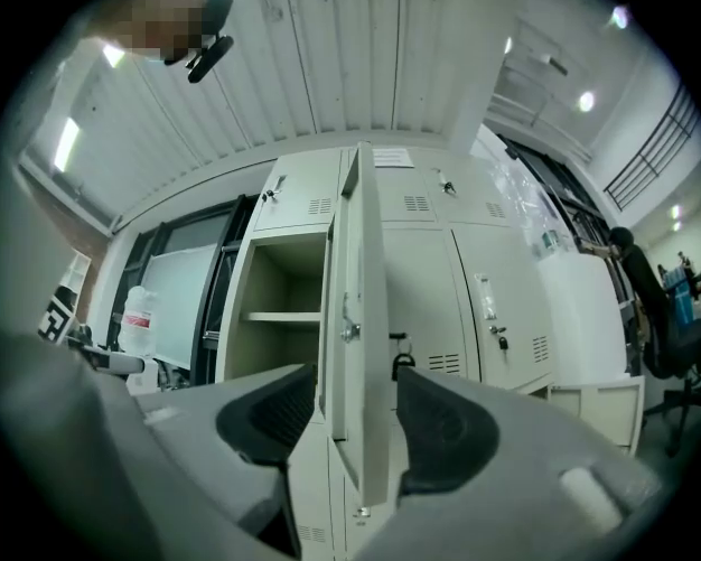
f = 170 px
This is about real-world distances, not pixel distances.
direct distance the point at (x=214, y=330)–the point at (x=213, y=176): 1.71 m
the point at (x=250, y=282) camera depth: 0.47 m
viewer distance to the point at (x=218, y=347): 0.35 m
